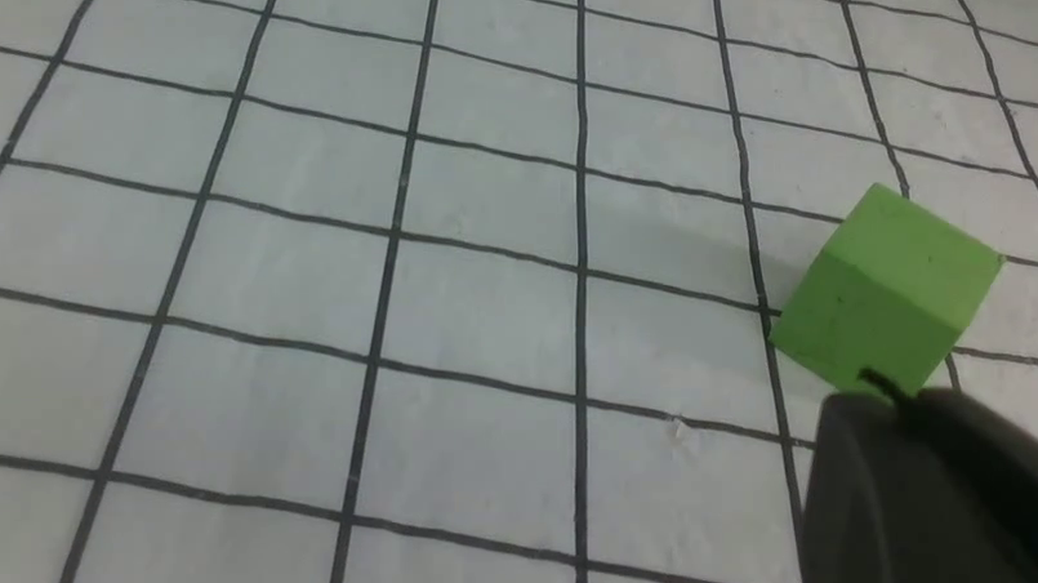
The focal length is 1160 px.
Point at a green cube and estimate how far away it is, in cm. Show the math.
Position in the image: (885, 294)
Opposite edges: (830, 385), (940, 218)
Apparent size = sqrt((940 - 830)^2 + (385 - 218)^2) = 200 px
Real size: about 4.8 cm
Depth = focal length * real size / apparent size = 1160 * 4.8 / 200 = 27.8 cm
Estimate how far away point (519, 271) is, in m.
0.29
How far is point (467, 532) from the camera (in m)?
0.23
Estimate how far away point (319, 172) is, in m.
0.30
